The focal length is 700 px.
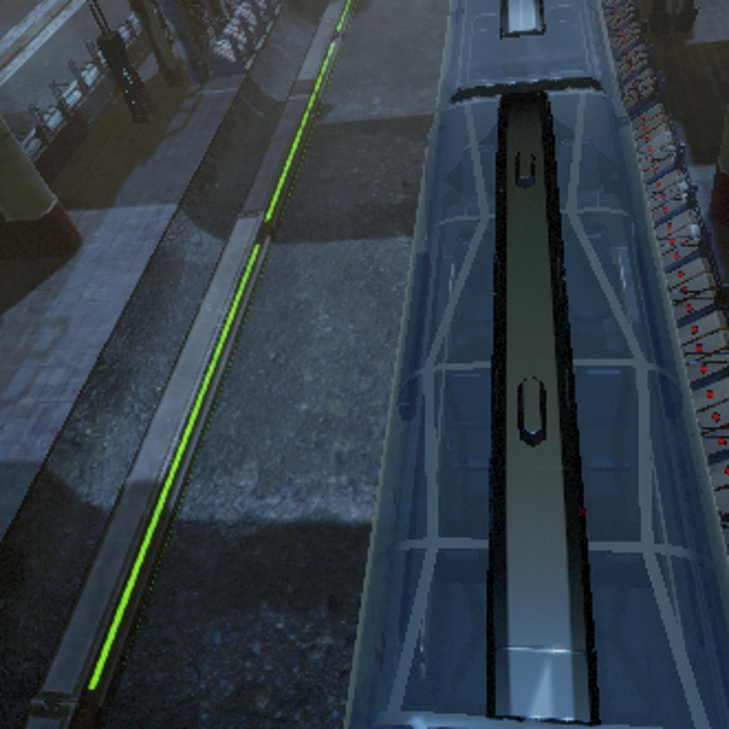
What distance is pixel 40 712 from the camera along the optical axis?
10.3 meters

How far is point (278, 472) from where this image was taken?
498 inches

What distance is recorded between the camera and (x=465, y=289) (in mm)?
7852

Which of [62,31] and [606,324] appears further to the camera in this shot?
[62,31]

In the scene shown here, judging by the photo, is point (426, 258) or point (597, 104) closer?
point (426, 258)

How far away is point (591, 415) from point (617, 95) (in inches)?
402

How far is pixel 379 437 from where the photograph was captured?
41.4 feet

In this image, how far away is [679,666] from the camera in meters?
4.07

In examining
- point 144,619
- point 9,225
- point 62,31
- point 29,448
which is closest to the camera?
point 144,619

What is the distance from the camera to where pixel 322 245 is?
16.2 metres

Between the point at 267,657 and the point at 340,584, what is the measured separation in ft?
4.47

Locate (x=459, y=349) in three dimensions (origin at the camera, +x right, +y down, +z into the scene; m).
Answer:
(1.39, -0.29, 10.20)

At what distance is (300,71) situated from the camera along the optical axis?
2028 cm

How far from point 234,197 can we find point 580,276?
1215cm

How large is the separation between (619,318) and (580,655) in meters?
2.63

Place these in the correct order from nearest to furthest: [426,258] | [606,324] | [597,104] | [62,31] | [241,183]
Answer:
[426,258]
[597,104]
[606,324]
[241,183]
[62,31]

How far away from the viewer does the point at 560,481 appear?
4.57 metres

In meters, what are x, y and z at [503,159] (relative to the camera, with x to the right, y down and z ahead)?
(1.40, -2.09, 6.79)

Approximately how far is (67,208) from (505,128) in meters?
13.5

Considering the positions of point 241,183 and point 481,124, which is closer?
point 481,124

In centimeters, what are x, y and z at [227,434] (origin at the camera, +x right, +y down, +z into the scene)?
(-244, 117, 1339)

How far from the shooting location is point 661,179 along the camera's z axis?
12709 mm

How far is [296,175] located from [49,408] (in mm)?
8416
